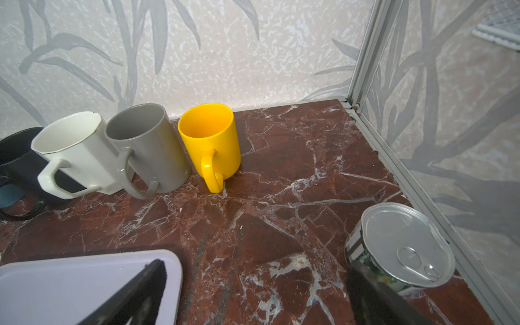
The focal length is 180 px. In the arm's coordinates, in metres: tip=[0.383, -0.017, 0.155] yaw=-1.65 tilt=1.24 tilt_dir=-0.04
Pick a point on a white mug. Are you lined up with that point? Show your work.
White mug: at (74, 131)
Where the gripper would land, going straight down: (264, 312)
Offset right in the image ≈ -0.279 m
Offset up in the image ≈ 0.204 m
Image right, in the arm's axes = (cos(yaw), sin(yaw)) = (cos(-1.65), sin(-1.65)) = (-0.079, -0.997)
Image up, in the arm's axes = (-sin(yaw), cos(yaw)) = (0.997, -0.079)
Move = offset right * image right + offset up * image up = -0.279 * (-0.079, -0.997) + 0.204 * (0.997, -0.079) = (0.225, 0.262) m
Goal = tip + move = (0.383, -0.017) + (0.225, 0.262) = (0.608, 0.245) m
Length of the move = sqrt(0.225^2 + 0.262^2) = 0.345 m
Lined up (within 0.02 m)? 0.345 >= 0.02, so no
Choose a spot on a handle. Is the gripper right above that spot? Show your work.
Handle: at (127, 151)
Where the gripper would land, going straight down: (264, 312)
Offset right in the image ≈ -0.159 m
Offset up in the image ≈ 0.141 m
Image right, in the arm's axes = (cos(yaw), sin(yaw)) = (cos(-1.65), sin(-1.65)) = (-0.079, -0.997)
Image up, in the arm's axes = (-sin(yaw), cos(yaw)) = (0.997, -0.079)
Move = offset right * image right + offset up * image up = -0.159 * (-0.079, -0.997) + 0.141 * (0.997, -0.079) = (0.153, 0.147) m
Goal = tip + move = (0.383, -0.017) + (0.153, 0.147) = (0.536, 0.130) m
Length of the move = sqrt(0.153^2 + 0.147^2) = 0.212 m
Lined up (within 0.02 m)? 0.212 >= 0.02, so no
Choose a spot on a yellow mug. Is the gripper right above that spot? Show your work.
Yellow mug: at (206, 124)
Where the gripper would land, going straight down: (264, 312)
Offset right in the image ≈ -0.081 m
Offset up in the image ≈ 0.226 m
Image right, in the arm's axes = (cos(yaw), sin(yaw)) = (cos(-1.65), sin(-1.65)) = (-0.079, -0.997)
Image up, in the arm's axes = (-sin(yaw), cos(yaw)) = (0.997, -0.079)
Move = offset right * image right + offset up * image up = -0.081 * (-0.079, -0.997) + 0.226 * (0.997, -0.079) = (0.232, 0.063) m
Goal = tip + move = (0.383, -0.017) + (0.232, 0.063) = (0.615, 0.046) m
Length of the move = sqrt(0.232^2 + 0.063^2) = 0.240 m
Lined up (within 0.02 m)? 0.240 >= 0.02, so no
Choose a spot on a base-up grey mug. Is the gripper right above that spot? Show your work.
Base-up grey mug: at (150, 137)
Where the gripper would land, going straight down: (264, 312)
Offset right in the image ≈ -0.134 m
Offset up in the image ≈ 0.160 m
Image right, in the arm's axes = (cos(yaw), sin(yaw)) = (cos(-1.65), sin(-1.65)) = (-0.079, -0.997)
Image up, in the arm's axes = (-sin(yaw), cos(yaw)) = (0.997, -0.079)
Move = offset right * image right + offset up * image up = -0.134 * (-0.079, -0.997) + 0.160 * (0.997, -0.079) = (0.170, 0.121) m
Goal = tip + move = (0.383, -0.017) + (0.170, 0.121) = (0.553, 0.104) m
Length of the move = sqrt(0.170^2 + 0.121^2) = 0.209 m
Lined up (within 0.02 m)? 0.209 >= 0.02, so no
